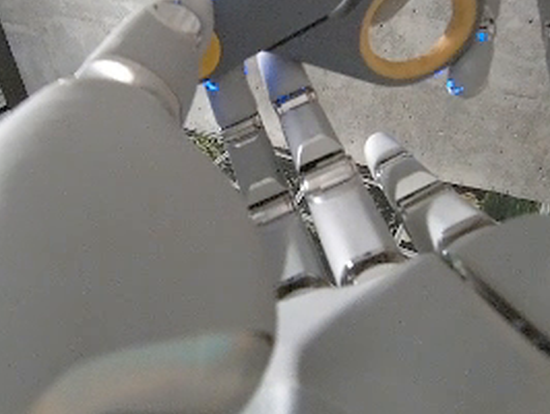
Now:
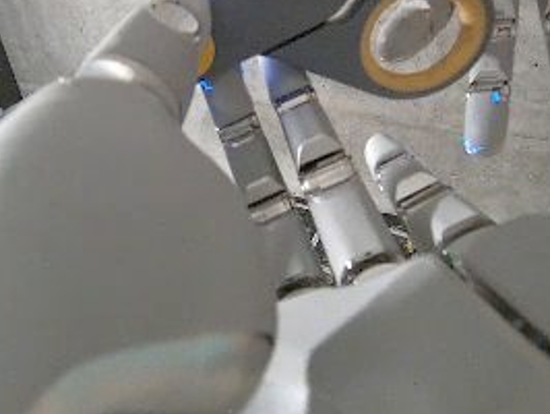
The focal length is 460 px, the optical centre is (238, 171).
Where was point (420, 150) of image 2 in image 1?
[410, 104]
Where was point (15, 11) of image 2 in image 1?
out of view
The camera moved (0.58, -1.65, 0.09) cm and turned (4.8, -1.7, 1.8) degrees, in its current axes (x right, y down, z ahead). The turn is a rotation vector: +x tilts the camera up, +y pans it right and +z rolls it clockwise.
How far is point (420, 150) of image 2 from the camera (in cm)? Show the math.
Match in image 1: (410, 104)
Lens distortion: small, but non-square pixels can throw off triangulation
Depth by eye ≈ 88.8 cm
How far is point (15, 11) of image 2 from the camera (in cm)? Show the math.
Match in image 1: out of view, so can't triangulate
Depth by eye ≈ 128.6 cm
